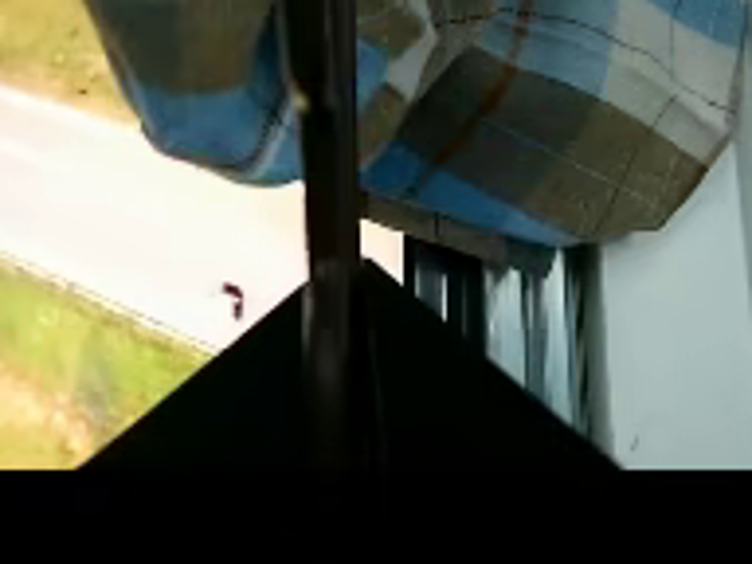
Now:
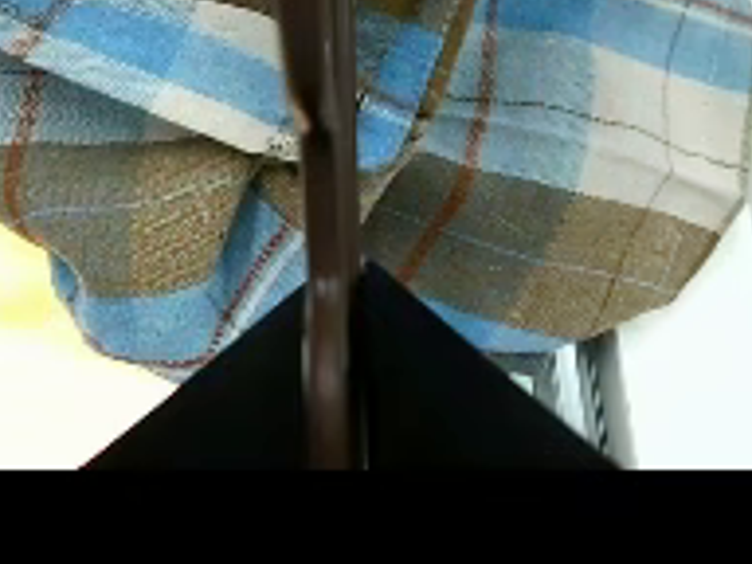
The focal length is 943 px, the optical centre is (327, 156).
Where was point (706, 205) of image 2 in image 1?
[698, 134]
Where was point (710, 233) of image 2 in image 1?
[699, 165]
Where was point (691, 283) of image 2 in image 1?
[679, 211]
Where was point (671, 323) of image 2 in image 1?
[660, 242]
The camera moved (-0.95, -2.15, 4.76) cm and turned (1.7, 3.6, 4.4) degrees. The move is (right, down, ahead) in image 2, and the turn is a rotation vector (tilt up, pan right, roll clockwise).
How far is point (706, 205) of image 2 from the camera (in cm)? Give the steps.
In image 1: (698, 134)
Lens distortion: small
Corrected for the turn = (698, 134) rotated by (-1.7, -3.6, -4.4) degrees = (629, 137)
Shift in x = 629 - 706 = -77 px
Pixels from centre = 629 - 327 = 302 px
Depth = (focal length * move right - pixels from centre * move ahead) / shift = (943 * (-0.95) - 302 * 4.76) / (-77) = (-895.85 - 1437.52) / (-77) = -2333.37 / (-77) = 30.3 cm
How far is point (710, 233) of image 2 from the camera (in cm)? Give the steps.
In image 1: (699, 165)
Lens distortion: small
Corrected for the turn = (699, 165) rotated by (-1.7, -3.6, -4.4) degrees = (633, 167)
Shift in x = 633 - 710 = -77 px
Pixels from centre = 633 - 327 = 306 px
Depth = (focal length * move right - pixels from centre * move ahead) / shift = (943 * (-0.95) - 306 * 4.76) / (-77) = (-895.85 - 1456.56) / (-77) = -2352.41 / (-77) = 30.6 cm
